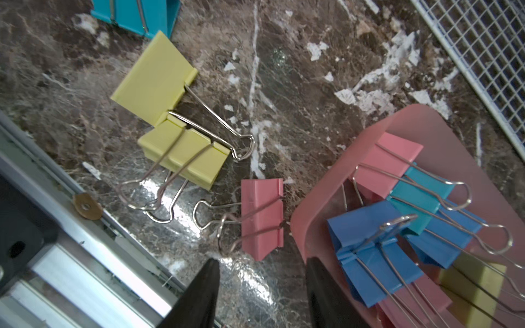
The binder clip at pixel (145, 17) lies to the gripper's left.
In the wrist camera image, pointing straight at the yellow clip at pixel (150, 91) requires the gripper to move up.
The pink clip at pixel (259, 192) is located 45 mm from the end effector's fingertips.
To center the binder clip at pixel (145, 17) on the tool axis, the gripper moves 80 mm left and 116 mm up.
